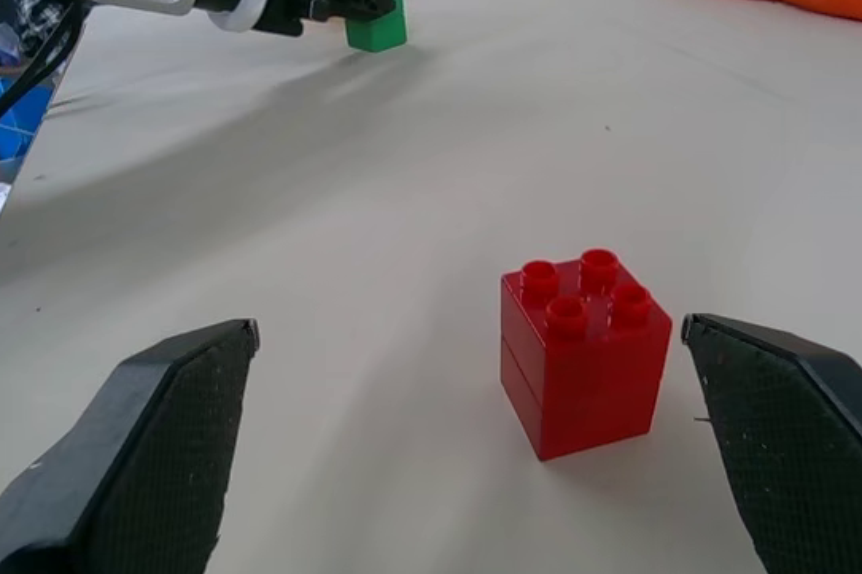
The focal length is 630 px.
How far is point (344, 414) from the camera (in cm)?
17.3
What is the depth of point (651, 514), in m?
0.14
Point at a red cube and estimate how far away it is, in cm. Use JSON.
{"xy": [586, 334], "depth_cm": 14.1}
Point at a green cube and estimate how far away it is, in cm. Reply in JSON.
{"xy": [380, 34], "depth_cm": 43.1}
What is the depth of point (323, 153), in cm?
30.8
